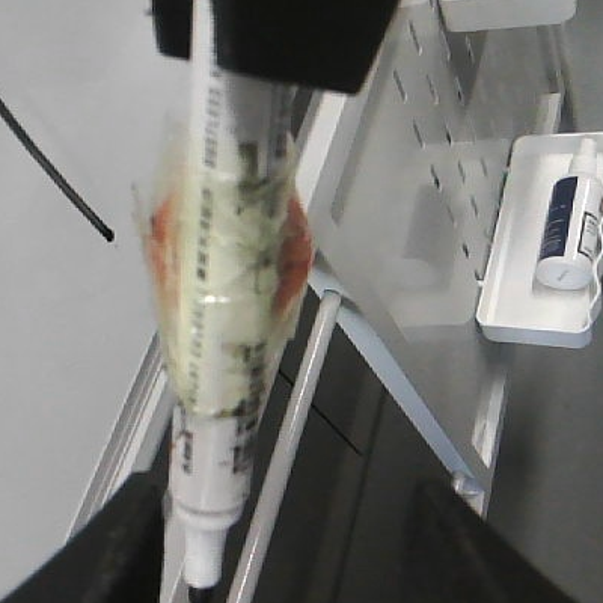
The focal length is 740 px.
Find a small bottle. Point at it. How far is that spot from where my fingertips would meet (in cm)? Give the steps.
Where the fingertips would meet: pixel (281, 526), depth ≈ 11.6 cm
Small bottle: pixel (576, 208), depth ≈ 58.3 cm
Forward = object depth - fingertip depth = 58.3 - 11.6 = 46.7 cm
Right of the fingertips ≈ 22.8 cm
Down from the fingertips ≈ -11.6 cm
Distance = sqrt(forward^2 + right^2 + down^2) = sqrt(46.7^2 + 22.8^2 + (-11.6)^2) = 53.2 cm
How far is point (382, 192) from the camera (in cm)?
41.5
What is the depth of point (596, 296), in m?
0.567
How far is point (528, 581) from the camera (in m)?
0.084
